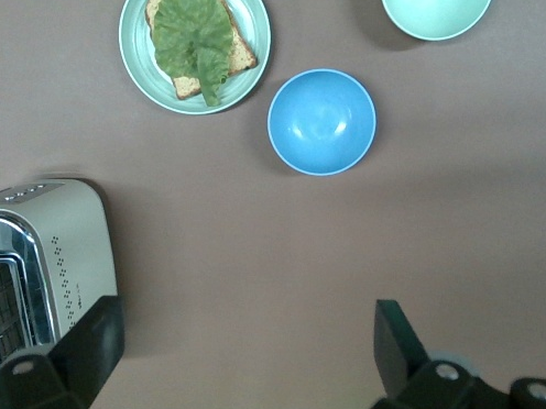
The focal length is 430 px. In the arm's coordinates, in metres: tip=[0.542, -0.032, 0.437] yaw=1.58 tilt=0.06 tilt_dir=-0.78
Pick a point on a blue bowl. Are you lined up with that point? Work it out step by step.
Blue bowl: pixel (323, 112)
Where the gripper would land: (282, 165)
Gap right in the image ≈ 0.057 m
Gap up in the image ≈ 0.073 m
Image right, in the arm's axes = (cos(yaw), sin(yaw)) = (cos(1.58), sin(1.58)) = (-0.009, 1.000)
Image up, in the arm's axes = (-sin(yaw), cos(yaw)) = (-1.000, -0.009)
Move = gap right * image right + gap up * image up = 0.057 * (-0.009, 1.000) + 0.073 * (-1.000, -0.009) = (-0.074, 0.056) m
Goal = tip + move = (0.542, -0.032) + (-0.074, 0.056) = (0.468, 0.024) m
Length of the move = sqrt((-0.074)^2 + 0.056^2) = 0.093 m
Lined up (within 0.02 m)? 0.093 >= 0.02, so no
